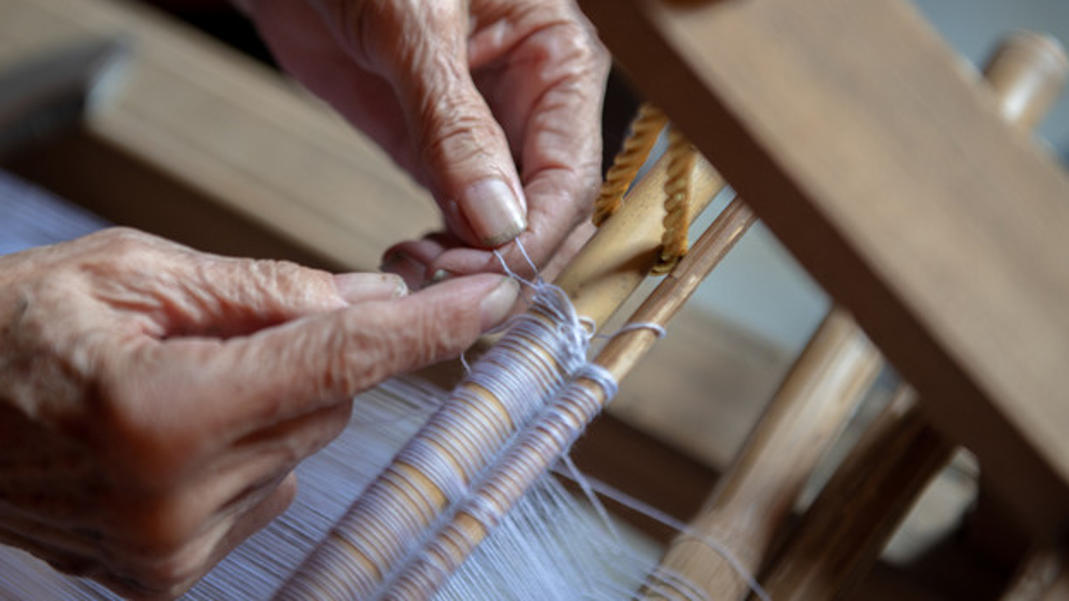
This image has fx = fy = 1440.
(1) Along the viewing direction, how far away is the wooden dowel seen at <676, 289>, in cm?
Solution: 35.1 cm
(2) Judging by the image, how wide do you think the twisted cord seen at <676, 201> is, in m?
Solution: 0.006 m
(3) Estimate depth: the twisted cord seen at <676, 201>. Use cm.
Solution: 34.7 cm
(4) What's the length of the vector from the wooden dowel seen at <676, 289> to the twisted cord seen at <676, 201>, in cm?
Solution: 2.2 cm
